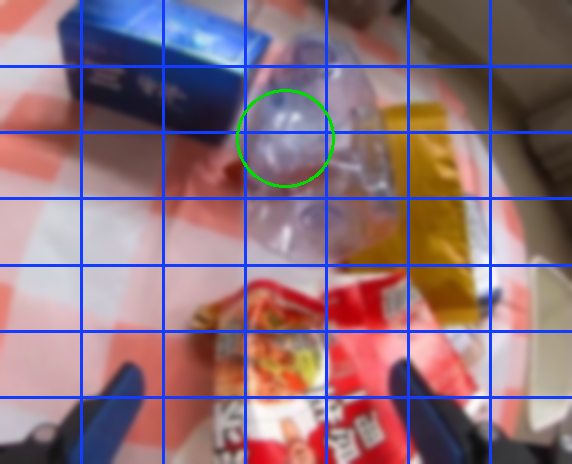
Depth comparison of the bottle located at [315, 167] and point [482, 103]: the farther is point [482, 103].
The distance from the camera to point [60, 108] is 149 millimetres.
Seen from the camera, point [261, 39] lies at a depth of 140 millimetres.
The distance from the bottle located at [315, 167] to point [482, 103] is 1324 millimetres.
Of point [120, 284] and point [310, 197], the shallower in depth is point [310, 197].
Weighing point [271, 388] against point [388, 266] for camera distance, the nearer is point [271, 388].
